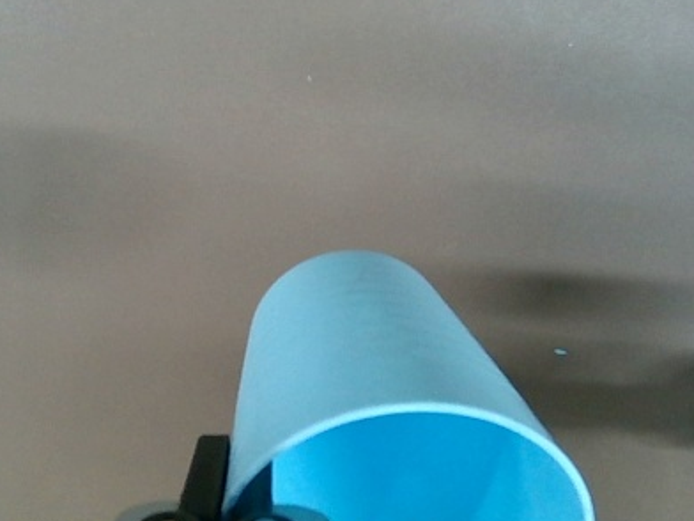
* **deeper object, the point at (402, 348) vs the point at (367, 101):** The point at (367, 101).
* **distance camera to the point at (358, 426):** 22 cm.
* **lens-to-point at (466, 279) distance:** 44 cm.
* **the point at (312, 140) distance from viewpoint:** 39 cm.
